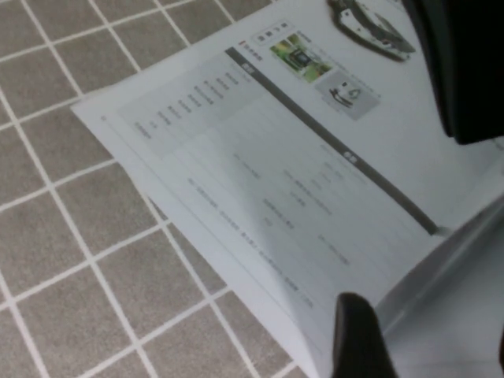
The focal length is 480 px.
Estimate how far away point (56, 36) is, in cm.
29.6
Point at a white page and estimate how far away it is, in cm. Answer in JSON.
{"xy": [310, 200], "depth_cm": 26.3}
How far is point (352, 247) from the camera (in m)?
0.254
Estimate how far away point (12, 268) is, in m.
0.232
